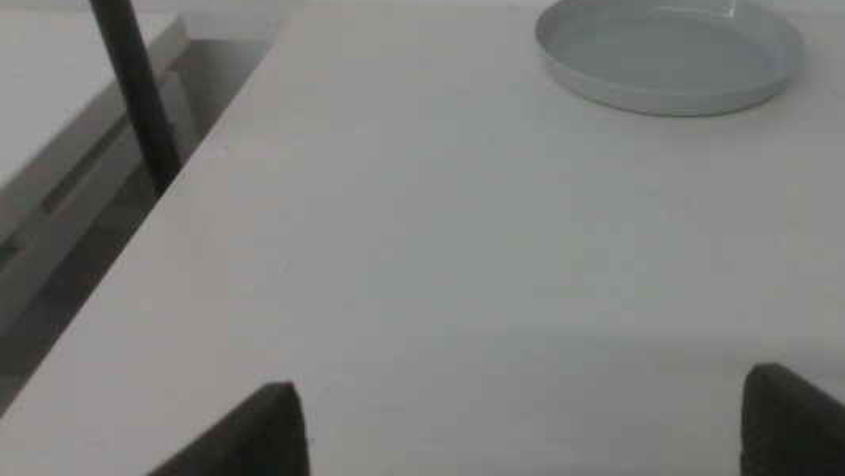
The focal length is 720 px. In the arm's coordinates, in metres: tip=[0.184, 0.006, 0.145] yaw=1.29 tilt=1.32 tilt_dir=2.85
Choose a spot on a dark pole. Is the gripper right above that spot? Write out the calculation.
Dark pole: at (152, 122)
Going straight down, the gripper lands: below the image
Offset right in the image ≈ -0.195 m
Offset up in the image ≈ 0.281 m
Image right, in the arm's axes = (cos(yaw), sin(yaw)) = (cos(1.29), sin(1.29)) = (0.277, 0.961)
Image up, in the arm's axes = (-sin(yaw), cos(yaw)) = (-0.961, 0.277)
Move = offset right · image right + offset up · image up = -0.195 · (0.277, 0.961) + 0.281 · (-0.961, 0.277) = (-0.324, -0.110) m
Target = tip + move = (0.184, 0.006) + (-0.324, -0.110) = (-0.140, -0.104) m
Distance to move = √((-0.324)² + (-0.110)²) = 0.342 m
Lined up (within 0.02 m)? 0.342 ≥ 0.02, so no
